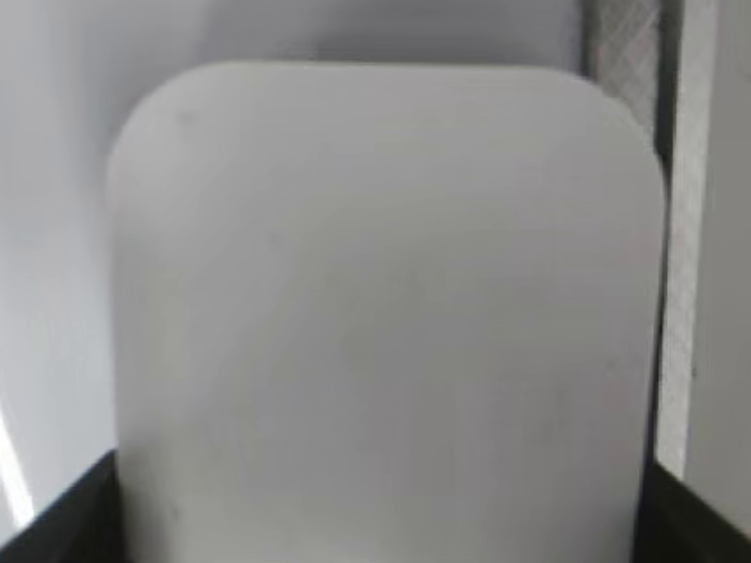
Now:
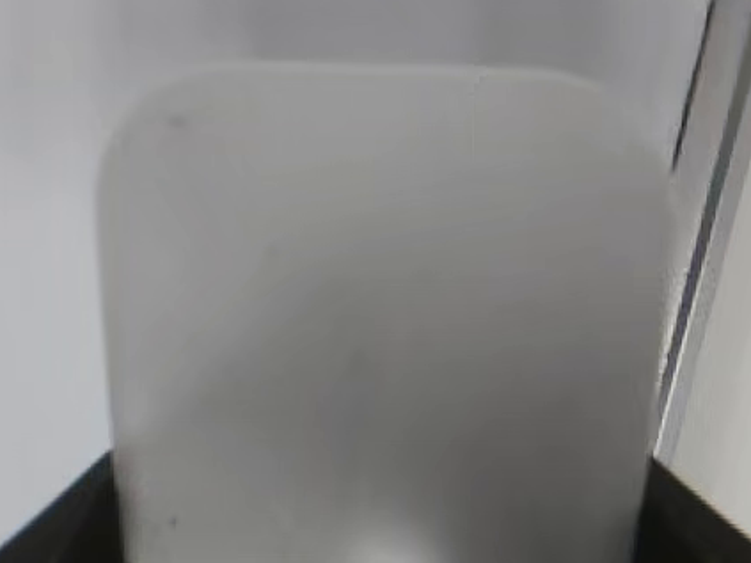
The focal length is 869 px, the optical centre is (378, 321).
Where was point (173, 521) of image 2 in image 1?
moved
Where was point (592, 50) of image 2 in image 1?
out of view
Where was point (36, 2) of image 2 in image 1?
out of view
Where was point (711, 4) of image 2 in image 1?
out of view
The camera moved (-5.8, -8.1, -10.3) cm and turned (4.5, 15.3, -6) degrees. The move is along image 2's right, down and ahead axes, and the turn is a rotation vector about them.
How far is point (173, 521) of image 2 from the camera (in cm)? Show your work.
Match in image 1: it moved, so can't triangulate
Depth ≈ 10.5 cm
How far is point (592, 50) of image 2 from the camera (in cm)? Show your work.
Match in image 1: out of view, so can't triangulate
Depth ≈ 21.2 cm
